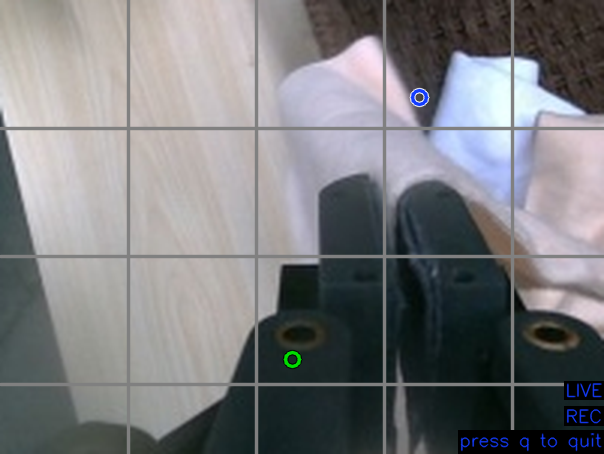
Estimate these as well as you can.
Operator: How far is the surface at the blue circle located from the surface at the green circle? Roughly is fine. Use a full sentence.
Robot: Between the surface at the blue circle and the surface at the green circle, the distance is 12 inches.
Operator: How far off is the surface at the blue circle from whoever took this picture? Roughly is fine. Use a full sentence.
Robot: The surface at the blue circle sits 13 inches from the camera.
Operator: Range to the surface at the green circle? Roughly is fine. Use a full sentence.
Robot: The camera is separated from the surface at the green circle by 3 inches.
